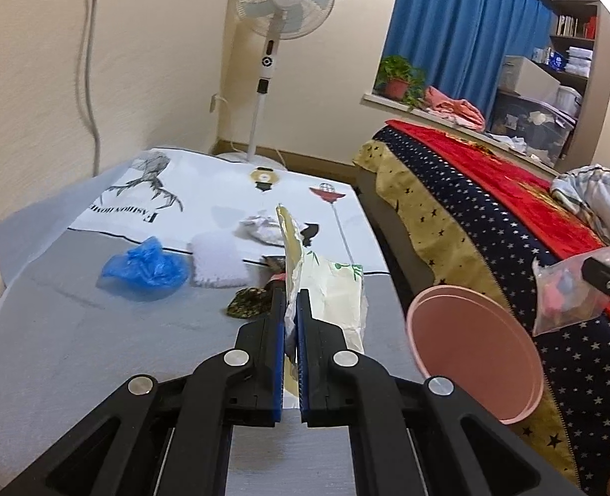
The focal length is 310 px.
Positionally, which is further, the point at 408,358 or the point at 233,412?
the point at 408,358

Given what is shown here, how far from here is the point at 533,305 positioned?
39.0 centimetres

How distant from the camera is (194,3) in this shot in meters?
0.588

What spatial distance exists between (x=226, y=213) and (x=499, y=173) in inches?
30.69

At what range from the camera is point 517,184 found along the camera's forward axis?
0.732m

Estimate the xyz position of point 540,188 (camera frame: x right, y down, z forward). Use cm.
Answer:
(86.8, -19.2, 87.4)

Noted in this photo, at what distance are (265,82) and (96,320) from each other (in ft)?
4.248

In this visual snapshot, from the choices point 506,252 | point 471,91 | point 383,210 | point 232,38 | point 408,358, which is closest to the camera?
point 408,358

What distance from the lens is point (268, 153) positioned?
5.398ft

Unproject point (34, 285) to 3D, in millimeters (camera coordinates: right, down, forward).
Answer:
(-302, 51, 246)

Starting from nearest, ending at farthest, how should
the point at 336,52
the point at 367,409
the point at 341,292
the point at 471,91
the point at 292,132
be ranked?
1. the point at 367,409
2. the point at 341,292
3. the point at 336,52
4. the point at 292,132
5. the point at 471,91

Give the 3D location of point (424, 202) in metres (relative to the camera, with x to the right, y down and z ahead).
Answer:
(0.318, -0.115, 0.766)

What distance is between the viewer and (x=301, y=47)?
133.0 centimetres

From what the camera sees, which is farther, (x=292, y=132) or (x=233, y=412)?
(x=292, y=132)

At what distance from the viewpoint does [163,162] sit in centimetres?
56.5

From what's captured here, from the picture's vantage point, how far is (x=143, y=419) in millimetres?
53

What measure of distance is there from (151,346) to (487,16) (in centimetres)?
294.1

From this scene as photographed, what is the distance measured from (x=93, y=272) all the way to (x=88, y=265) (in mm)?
16

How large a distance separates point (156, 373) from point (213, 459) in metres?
0.234

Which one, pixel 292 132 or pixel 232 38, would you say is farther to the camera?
pixel 292 132

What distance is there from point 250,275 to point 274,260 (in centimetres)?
3.5

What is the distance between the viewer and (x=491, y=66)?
1.899 meters

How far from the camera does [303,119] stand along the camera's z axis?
1.566 meters
